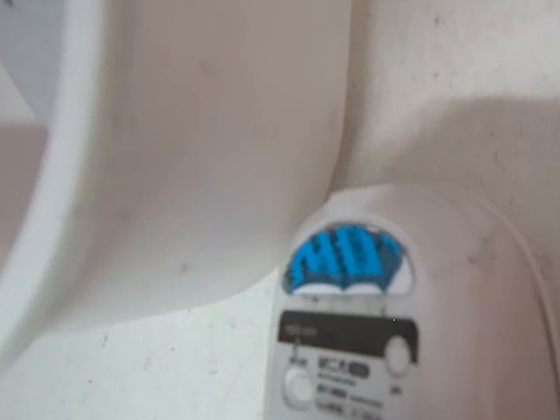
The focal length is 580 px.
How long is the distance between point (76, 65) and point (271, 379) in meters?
0.056

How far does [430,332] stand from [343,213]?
0.024 metres

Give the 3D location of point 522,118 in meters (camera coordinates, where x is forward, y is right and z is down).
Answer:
(0.099, 0.044, -0.016)

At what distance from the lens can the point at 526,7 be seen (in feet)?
0.325

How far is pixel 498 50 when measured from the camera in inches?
4.03

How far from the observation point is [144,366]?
167 mm

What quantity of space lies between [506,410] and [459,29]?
0.067 meters

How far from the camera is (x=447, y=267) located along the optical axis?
7.9cm

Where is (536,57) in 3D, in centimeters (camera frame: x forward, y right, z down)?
(9.8, 4.5, -2.6)

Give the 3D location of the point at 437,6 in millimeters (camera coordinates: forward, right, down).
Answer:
(111, 31, -36)

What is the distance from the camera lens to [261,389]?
140 mm

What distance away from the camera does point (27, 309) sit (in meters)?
0.080

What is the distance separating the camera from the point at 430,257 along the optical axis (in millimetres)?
79

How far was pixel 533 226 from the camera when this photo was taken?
97mm

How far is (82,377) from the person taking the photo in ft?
0.605

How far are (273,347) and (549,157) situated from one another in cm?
5.8
